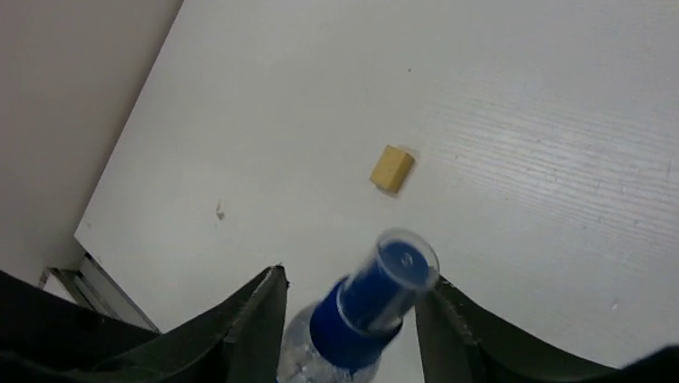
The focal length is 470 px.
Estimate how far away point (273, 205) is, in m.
0.446
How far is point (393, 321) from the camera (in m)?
0.123
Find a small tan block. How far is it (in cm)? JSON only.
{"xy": [389, 175], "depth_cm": 36.4}
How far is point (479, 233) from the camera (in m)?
0.322
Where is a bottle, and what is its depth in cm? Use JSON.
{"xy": [335, 340], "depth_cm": 13.0}
